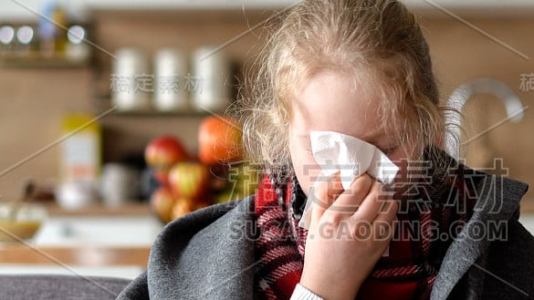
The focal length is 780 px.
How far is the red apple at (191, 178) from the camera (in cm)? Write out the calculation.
Edge pixels: (167, 180), (209, 180)
Physical size ≈ 7.7 cm
Size in pixels = 209 − 167 = 42 px
Depth = focal length × physical size ÷ size in pixels = 780 × 7.7 ÷ 42 = 143.0 cm
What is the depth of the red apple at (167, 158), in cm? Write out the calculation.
Edge pixels: (182, 143), (153, 176)
Physical size ≈ 8.9 cm
Size in pixels = √((182 − 153)² + (176 − 143)²) = 44 px
Depth = focal length × physical size ÷ size in pixels = 780 × 8.9 ÷ 44 = 157.8 cm
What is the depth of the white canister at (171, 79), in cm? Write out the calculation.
Edge pixels: (170, 48), (170, 111)
Physical size ≈ 25.5 cm
Size in pixels = 111 − 48 = 63 px
Depth = focal length × physical size ÷ size in pixels = 780 × 25.5 ÷ 63 = 315.7 cm
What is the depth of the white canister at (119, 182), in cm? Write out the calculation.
Edge pixels: (117, 163), (117, 207)
Physical size ≈ 17.3 cm
Size in pixels = 207 − 163 = 44 px
Depth = focal length × physical size ÷ size in pixels = 780 × 17.3 ÷ 44 = 306.7 cm
